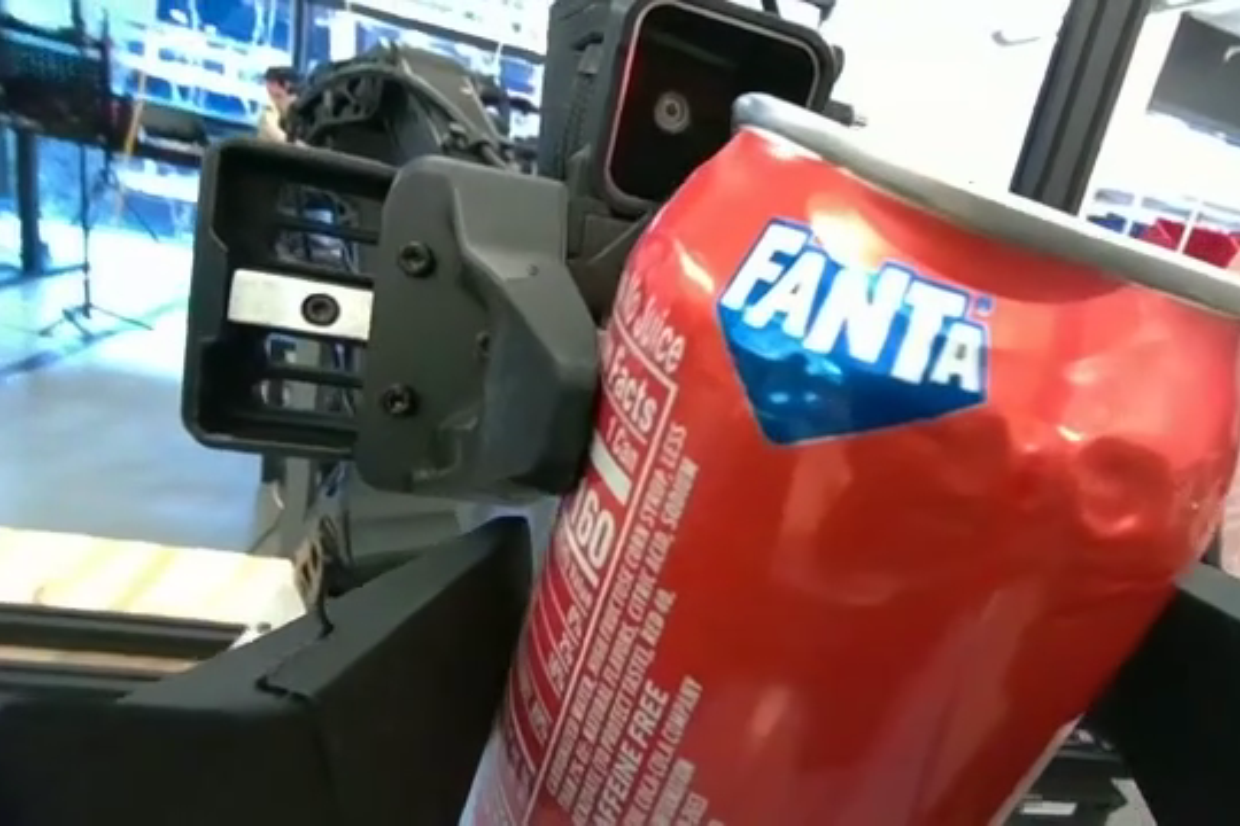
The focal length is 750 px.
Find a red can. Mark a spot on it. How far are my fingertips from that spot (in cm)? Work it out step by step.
Where the fingertips would meet: pixel (786, 549), depth ≈ 11.0 cm
Red can: pixel (887, 517), depth ≈ 6.7 cm
Forward = object depth - fingertip depth = 6.7 - 11.0 = -4.3 cm
Right of the fingertips ≈ 0.5 cm
Down from the fingertips ≈ -1.0 cm
Total distance = √(forward² + right² + down²) = √((-4.3)² + 0.5² + (-1.0)²) = 4.4 cm
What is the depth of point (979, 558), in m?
0.067
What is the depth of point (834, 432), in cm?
6.5
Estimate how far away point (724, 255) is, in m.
0.068
